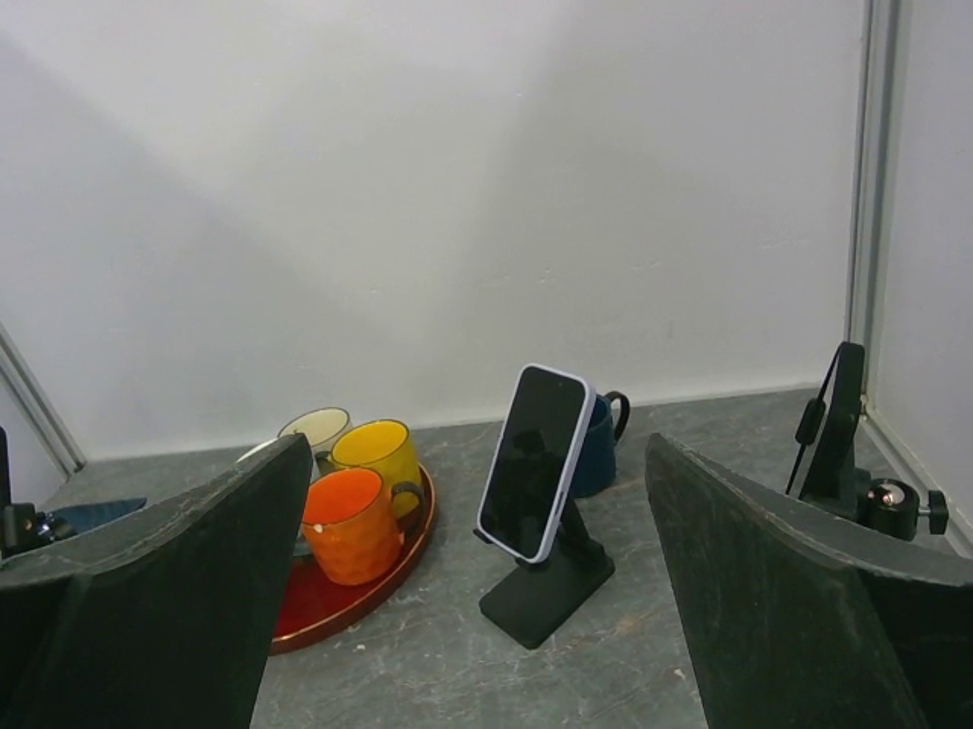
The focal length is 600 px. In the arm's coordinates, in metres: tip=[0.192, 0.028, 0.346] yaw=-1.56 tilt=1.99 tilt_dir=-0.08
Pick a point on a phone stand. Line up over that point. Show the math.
Phone stand: pixel (538, 596)
Where the gripper would land: below the image
Error right in the image ≈ -0.022 m
Error up in the image ≈ 0.258 m
Image right, in the arm's axes = (cos(yaw), sin(yaw)) = (cos(-1.56), sin(-1.56)) = (0.011, -1.000)
Image up, in the arm's axes = (-sin(yaw), cos(yaw)) = (1.000, 0.011)
Move = error right * image right + error up * image up = -0.022 * (0.011, -1.000) + 0.258 * (1.000, 0.011) = (0.258, 0.025) m
Target = tip + move = (0.192, 0.028) + (0.258, 0.025) = (0.450, 0.053) m
Distance to move = sqrt(0.258^2 + 0.025^2) = 0.259 m
Lined up already (within 0.02 m)? 0.259 >= 0.02, so no
